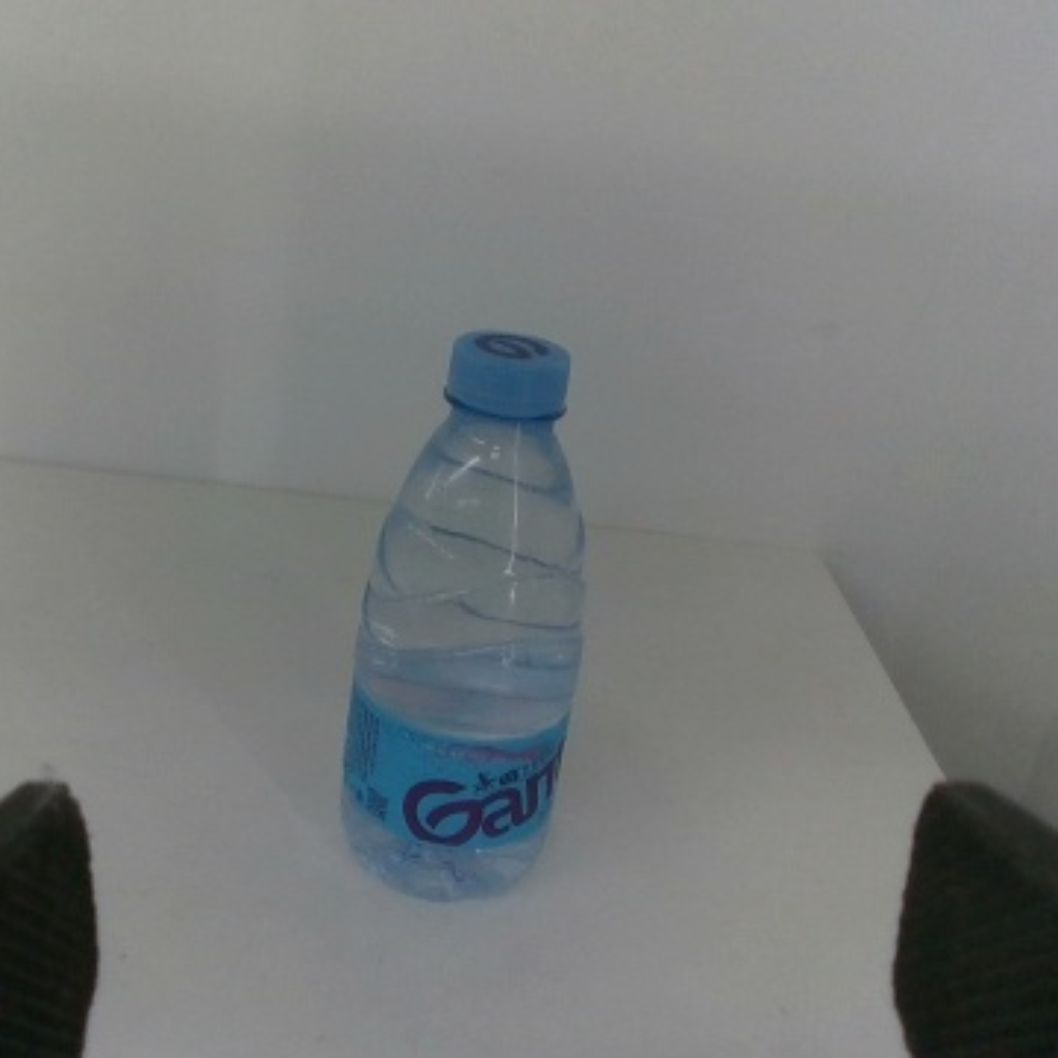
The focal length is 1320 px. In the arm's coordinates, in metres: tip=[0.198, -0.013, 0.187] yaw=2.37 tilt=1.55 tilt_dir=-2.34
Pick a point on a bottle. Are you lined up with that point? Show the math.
Bottle: pixel (465, 677)
Going straight down, the gripper lands: below the image
Error right in the image ≈ 0.014 m
Error up in the image ≈ 0.220 m
Image right, in the arm's axes = (cos(yaw), sin(yaw)) = (cos(2.37), sin(2.37)) = (-0.717, 0.697)
Image up, in the arm's axes = (-sin(yaw), cos(yaw)) = (-0.697, -0.717)
Move = error right × image right + error up × image up = 0.014 × (-0.717, 0.697) + 0.220 × (-0.697, -0.717) = (-0.163, -0.148) m
Goal = tip + move = (0.198, -0.013) + (-0.163, -0.148) = (0.035, -0.161) m
Length of the move = √((-0.163)² + (-0.148)²) = 0.220 m
Lined up (within 0.02 m)? 0.220 ≥ 0.02, so no
